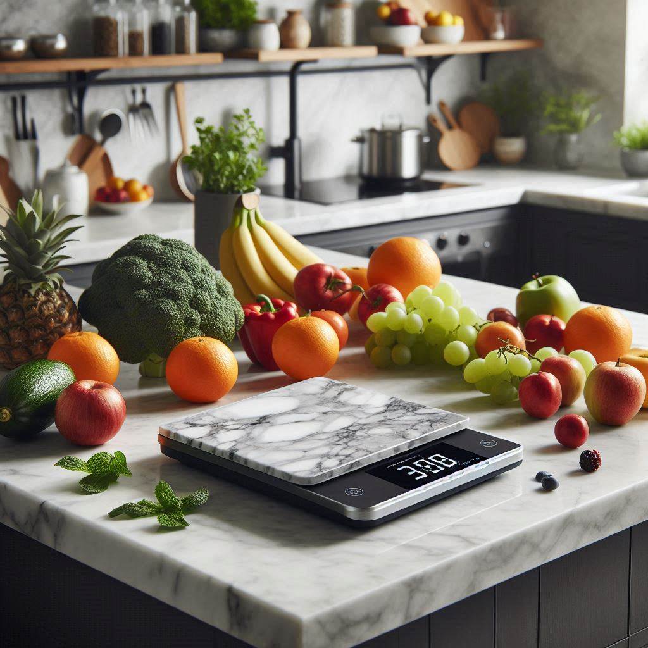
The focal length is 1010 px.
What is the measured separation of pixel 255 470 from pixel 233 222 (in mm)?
834

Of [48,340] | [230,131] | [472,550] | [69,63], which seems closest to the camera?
[472,550]

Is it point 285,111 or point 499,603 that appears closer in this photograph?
point 499,603

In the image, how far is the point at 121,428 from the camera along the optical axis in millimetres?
1371

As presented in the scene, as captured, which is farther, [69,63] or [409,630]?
[69,63]

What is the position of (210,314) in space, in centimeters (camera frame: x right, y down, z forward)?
(-17, -2, 155)

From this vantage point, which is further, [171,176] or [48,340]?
[171,176]

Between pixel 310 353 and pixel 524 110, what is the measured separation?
3387mm

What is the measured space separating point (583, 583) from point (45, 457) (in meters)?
0.68

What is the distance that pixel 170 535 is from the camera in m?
1.04

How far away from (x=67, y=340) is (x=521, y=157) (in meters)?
3.50

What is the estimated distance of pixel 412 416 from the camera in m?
1.25

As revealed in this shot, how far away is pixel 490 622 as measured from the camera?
110 cm

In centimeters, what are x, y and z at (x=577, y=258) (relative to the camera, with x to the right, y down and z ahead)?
(95, -25, 379)

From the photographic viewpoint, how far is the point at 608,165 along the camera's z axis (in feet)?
14.5

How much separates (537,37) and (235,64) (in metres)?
1.48

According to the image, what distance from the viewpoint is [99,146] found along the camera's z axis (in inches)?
144

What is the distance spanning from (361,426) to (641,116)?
3.55 meters

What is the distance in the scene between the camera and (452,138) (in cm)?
448

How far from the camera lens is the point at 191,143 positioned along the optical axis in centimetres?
384

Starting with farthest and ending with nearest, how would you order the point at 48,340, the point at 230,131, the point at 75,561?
1. the point at 230,131
2. the point at 48,340
3. the point at 75,561

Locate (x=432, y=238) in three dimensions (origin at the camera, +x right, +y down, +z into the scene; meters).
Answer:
(0.40, -0.32, 3.71)

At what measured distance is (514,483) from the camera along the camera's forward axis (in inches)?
45.8
